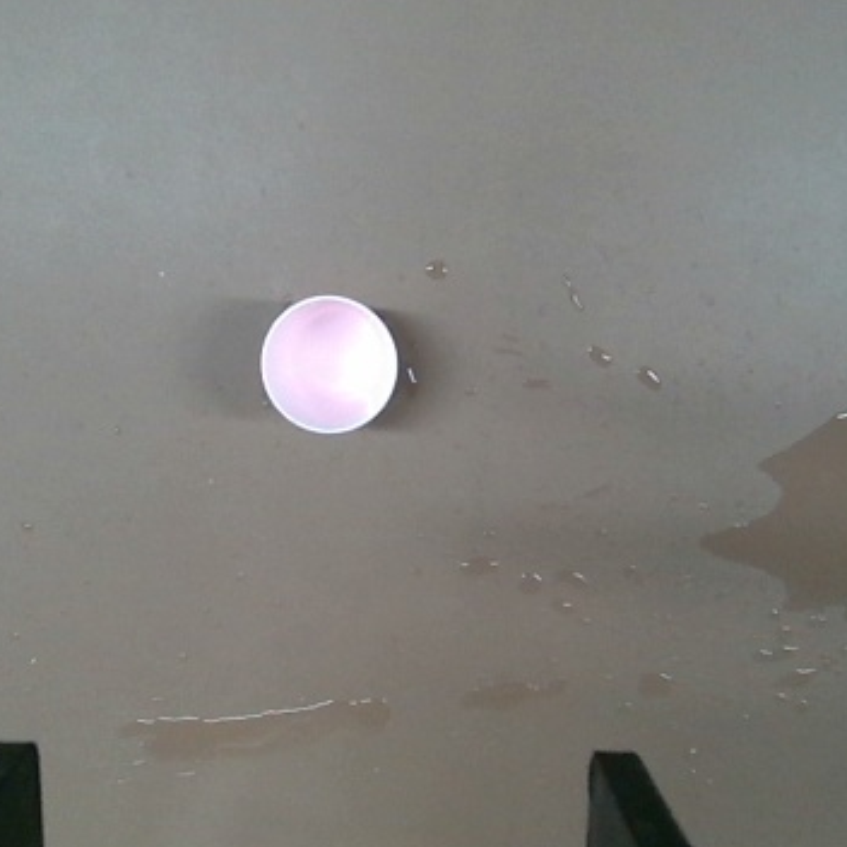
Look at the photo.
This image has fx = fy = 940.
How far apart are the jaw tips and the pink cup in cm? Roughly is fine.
Roughly 43 cm.

